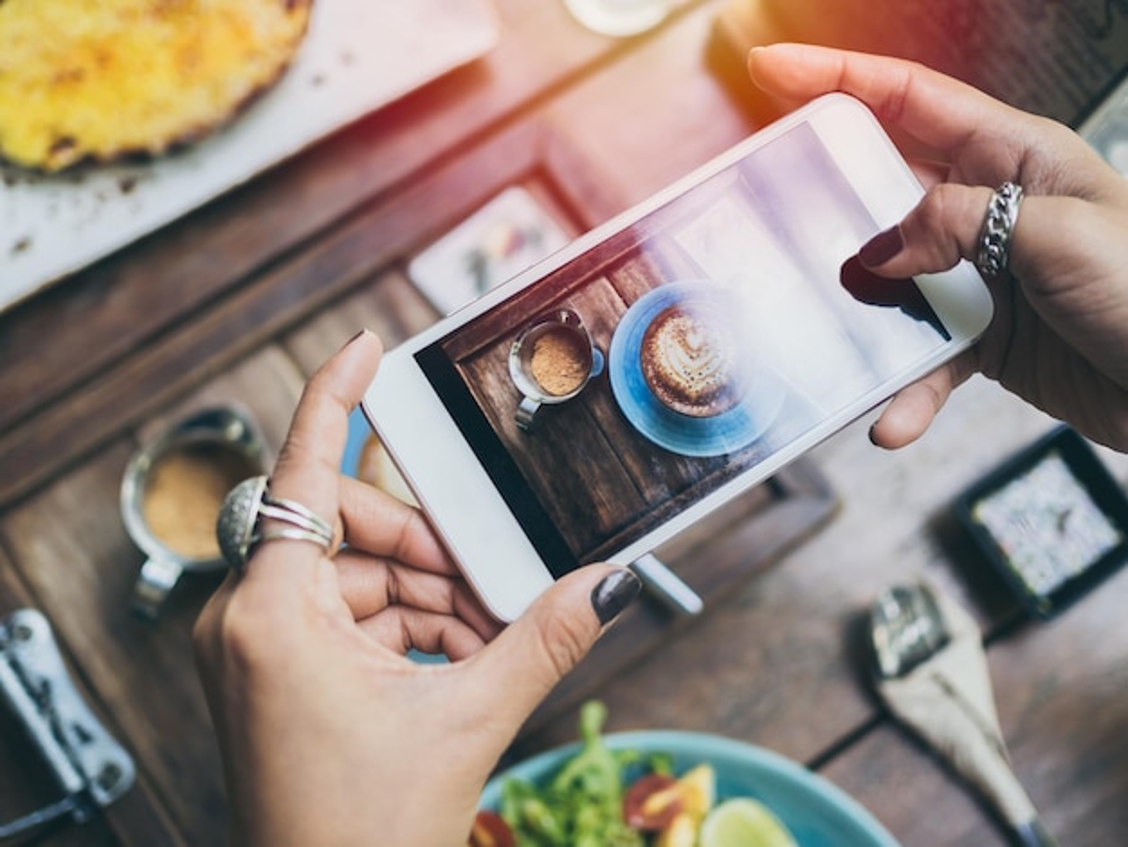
A grasp on the silver ring seen at column 251, row 516 requires a jaw opening of about 2 cm.
For the white smartphone, the width is 7 cm.
Along its longest axis, the white smartphone measures 14 cm.
